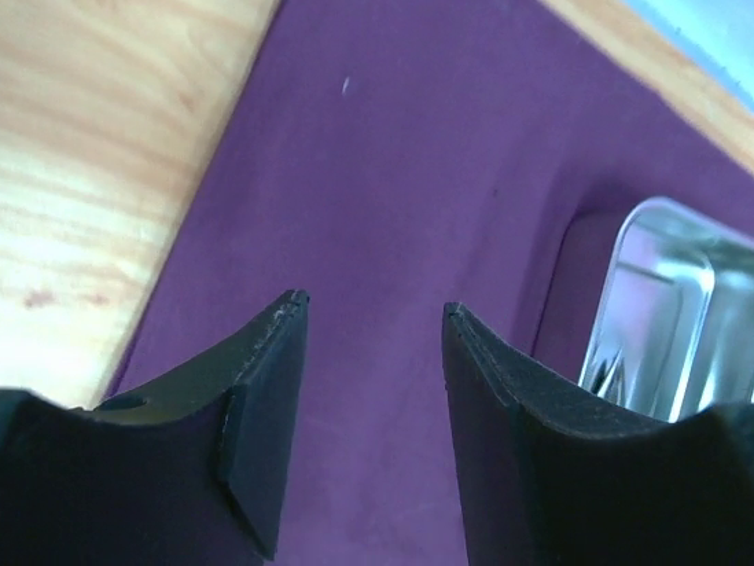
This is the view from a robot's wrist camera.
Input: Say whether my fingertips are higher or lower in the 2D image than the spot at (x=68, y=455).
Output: higher
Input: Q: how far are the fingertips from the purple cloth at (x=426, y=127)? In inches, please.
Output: 5.7
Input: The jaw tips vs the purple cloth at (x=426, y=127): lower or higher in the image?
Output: lower
